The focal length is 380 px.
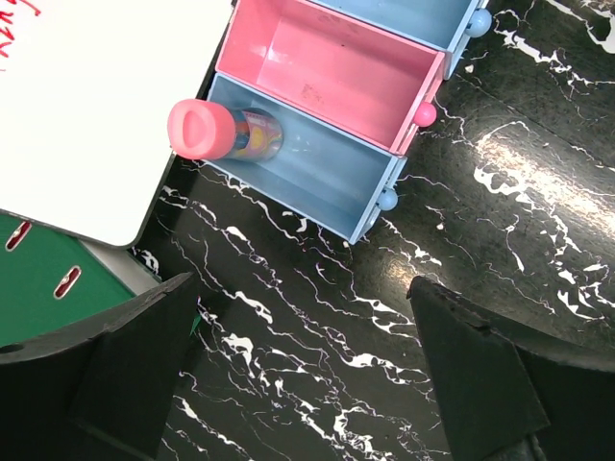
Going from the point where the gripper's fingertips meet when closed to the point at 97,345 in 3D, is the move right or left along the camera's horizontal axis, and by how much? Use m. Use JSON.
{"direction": "left", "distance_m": 0.043}

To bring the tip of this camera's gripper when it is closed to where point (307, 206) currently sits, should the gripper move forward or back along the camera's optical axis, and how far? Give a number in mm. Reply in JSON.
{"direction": "forward", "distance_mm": 177}

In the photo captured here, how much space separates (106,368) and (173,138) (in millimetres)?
210

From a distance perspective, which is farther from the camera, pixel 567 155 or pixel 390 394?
pixel 390 394

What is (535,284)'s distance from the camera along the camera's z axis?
0.323 metres

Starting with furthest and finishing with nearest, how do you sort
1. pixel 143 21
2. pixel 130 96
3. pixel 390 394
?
pixel 390 394, pixel 130 96, pixel 143 21

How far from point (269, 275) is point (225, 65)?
0.685 feet

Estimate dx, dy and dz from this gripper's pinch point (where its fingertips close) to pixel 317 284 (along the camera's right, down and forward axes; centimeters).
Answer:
(1.1, 3.3, 23.9)

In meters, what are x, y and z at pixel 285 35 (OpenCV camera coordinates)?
(-0.022, -0.190, 0.355)

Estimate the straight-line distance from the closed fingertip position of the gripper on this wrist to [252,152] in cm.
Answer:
20.4

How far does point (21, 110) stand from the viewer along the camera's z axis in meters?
0.339

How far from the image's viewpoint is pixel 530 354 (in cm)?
7.2

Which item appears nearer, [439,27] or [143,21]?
[439,27]

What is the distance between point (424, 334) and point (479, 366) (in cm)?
4.3

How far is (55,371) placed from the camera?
0.066m

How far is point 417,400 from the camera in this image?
0.372 m

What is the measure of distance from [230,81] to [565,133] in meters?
0.283

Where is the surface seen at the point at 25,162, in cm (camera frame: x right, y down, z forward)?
(-27.4, -6.9, 35.8)

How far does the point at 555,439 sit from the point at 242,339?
39.0 centimetres

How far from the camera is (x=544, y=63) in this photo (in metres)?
0.297

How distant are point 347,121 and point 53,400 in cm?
32.5

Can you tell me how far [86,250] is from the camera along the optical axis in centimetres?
39.7

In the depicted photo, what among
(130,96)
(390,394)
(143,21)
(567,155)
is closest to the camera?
(567,155)

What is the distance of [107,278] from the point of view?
15.08 inches

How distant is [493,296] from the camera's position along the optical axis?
13.20 inches

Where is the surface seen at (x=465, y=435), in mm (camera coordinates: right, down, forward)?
(42, 54, 99)

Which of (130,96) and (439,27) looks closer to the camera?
(439,27)
